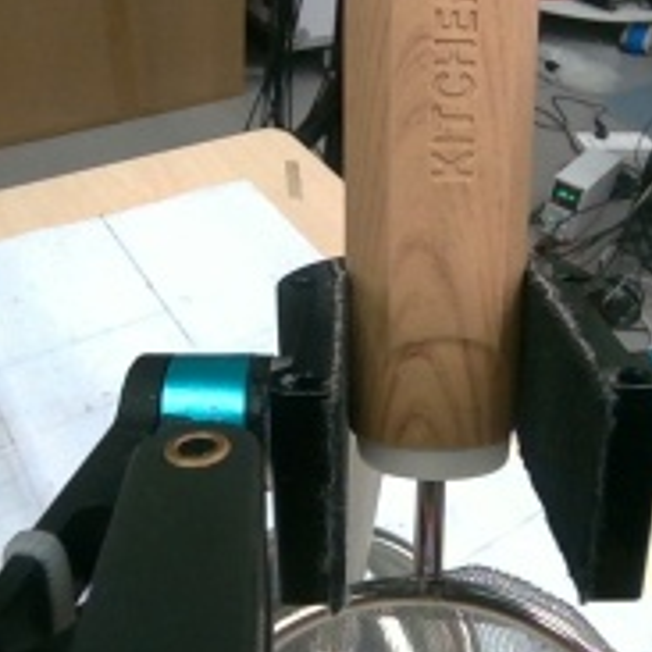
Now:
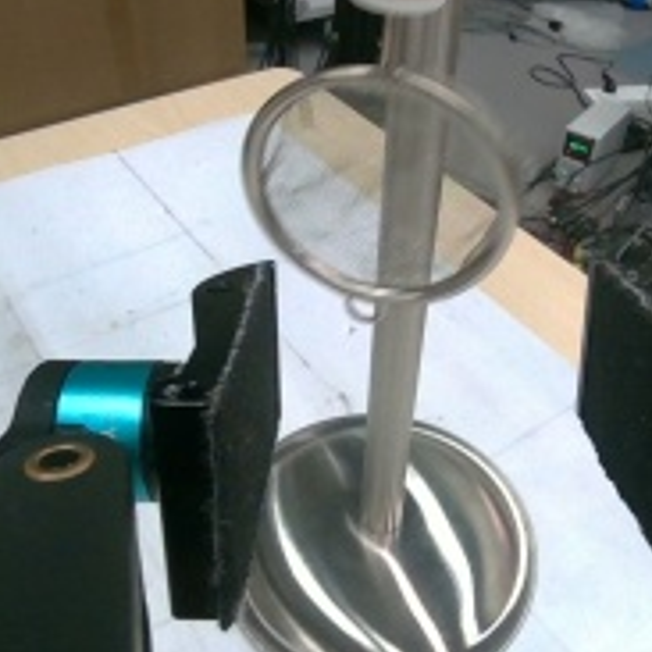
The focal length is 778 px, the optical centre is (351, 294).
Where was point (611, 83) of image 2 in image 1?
[603, 129]
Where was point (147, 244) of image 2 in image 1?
[127, 320]
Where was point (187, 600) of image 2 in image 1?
on the gripper
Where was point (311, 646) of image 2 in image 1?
out of view
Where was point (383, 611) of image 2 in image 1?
out of view
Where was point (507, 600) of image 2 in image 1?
out of view
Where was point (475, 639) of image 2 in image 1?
out of view
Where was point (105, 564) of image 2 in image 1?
on the gripper
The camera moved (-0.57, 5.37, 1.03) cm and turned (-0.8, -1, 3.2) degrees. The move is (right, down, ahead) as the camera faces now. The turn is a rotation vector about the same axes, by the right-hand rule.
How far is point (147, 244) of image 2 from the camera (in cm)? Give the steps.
Match in image 1: (127, 320)
Lens distortion: small
Corrected for the turn = (127, 320) rotated by (0.8, 1, -3.2) degrees = (143, 321)
Shift in y = 321 − 244 = 77 px
Pixels from centre = 321 − 294 = 27 px
Depth = (focal length × move down − pixels from centre × move ahead) ÷ shift = (778 × 5.37 − 27 × 1.03) ÷ 77 = (4177.86 − 27.81) ÷ 77 = 4150.05 ÷ 77 = 53.9 cm
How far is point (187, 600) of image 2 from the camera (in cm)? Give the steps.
Match in image 1: it moves with the camera, so can't triangulate
Depth ≈ 7.8 cm
